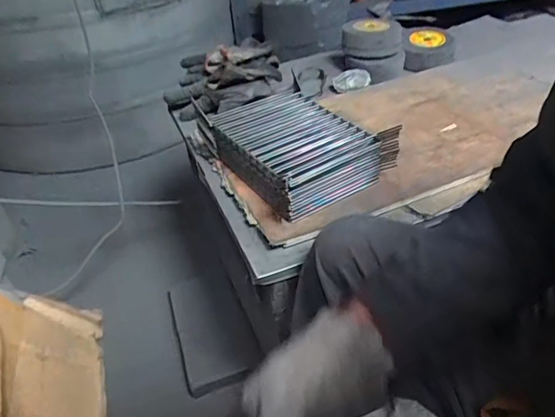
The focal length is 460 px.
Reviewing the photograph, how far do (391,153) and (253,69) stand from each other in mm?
368

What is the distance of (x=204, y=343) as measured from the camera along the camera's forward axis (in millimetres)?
1032

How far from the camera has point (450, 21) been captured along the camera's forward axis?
235.8cm

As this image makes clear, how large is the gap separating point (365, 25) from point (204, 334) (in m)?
0.825

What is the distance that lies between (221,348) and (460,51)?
0.927 m

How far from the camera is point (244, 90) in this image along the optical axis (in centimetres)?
93.5

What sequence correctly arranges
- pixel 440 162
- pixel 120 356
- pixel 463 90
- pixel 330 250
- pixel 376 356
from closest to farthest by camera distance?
pixel 376 356, pixel 330 250, pixel 440 162, pixel 463 90, pixel 120 356

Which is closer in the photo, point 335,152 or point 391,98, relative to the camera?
point 335,152

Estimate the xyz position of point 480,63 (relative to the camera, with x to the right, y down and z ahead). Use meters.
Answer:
(0.503, -0.360, 1.109)

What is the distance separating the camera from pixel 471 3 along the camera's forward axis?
2471 millimetres

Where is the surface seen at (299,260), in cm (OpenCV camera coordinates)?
(3.2, 7.5, 65.6)

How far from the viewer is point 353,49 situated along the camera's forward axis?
3.404 ft

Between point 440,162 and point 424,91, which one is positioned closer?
point 440,162

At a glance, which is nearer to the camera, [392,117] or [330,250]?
[330,250]

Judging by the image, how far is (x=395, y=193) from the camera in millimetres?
742

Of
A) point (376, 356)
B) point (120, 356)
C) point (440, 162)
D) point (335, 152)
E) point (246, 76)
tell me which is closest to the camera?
point (376, 356)

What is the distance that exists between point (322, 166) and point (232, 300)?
544 mm

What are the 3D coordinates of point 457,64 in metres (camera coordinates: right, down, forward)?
(0.448, -0.357, 1.113)

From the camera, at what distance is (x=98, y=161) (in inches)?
64.22

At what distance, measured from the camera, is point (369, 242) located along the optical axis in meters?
0.576

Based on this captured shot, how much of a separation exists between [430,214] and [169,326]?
76.8cm

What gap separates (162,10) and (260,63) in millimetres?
712

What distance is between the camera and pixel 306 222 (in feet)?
2.273
